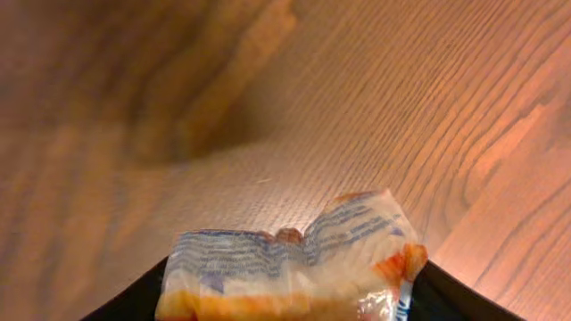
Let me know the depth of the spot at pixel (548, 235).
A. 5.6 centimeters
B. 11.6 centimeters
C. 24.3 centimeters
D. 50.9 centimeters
C
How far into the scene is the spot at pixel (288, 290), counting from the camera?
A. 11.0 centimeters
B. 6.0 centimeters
B
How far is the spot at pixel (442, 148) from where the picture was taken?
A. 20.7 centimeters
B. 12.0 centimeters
A
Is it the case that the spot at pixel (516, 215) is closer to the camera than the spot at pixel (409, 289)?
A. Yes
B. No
B
